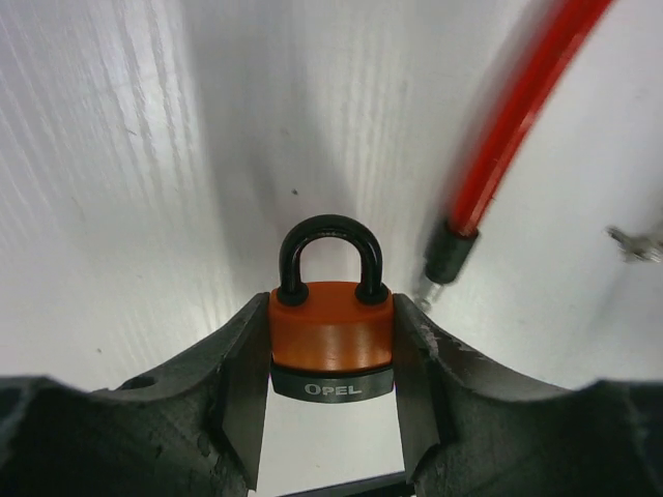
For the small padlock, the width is 39 mm.
